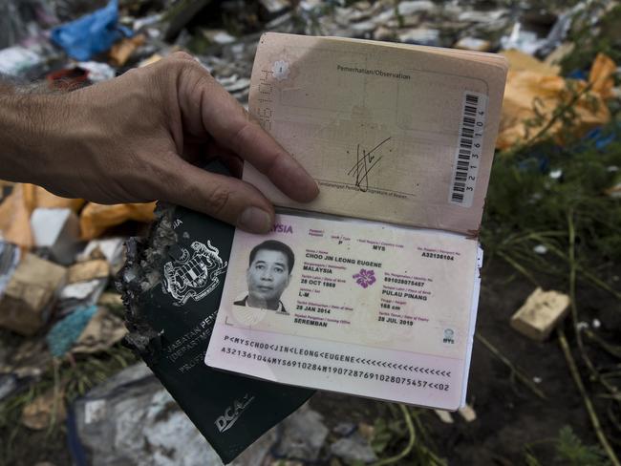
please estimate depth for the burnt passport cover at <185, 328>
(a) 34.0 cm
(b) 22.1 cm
(a)
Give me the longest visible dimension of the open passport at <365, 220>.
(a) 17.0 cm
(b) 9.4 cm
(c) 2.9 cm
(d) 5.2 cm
(a)
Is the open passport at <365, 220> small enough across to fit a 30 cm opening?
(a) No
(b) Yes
(b)
